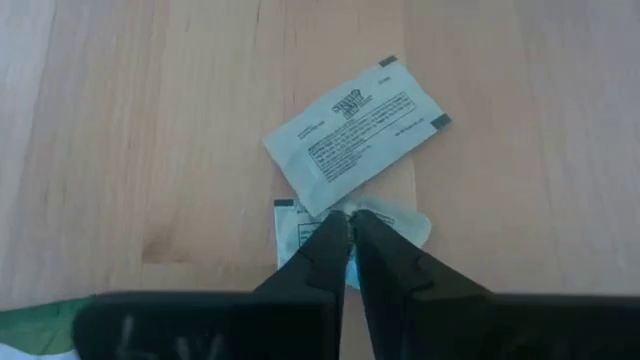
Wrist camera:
1. Does the paper at (372, 119) stretch wider than 0.7 in? Return a boolean.
true
2. How big is the paper at (372, 119) along its longest side? Measure in inches.
2.2 in
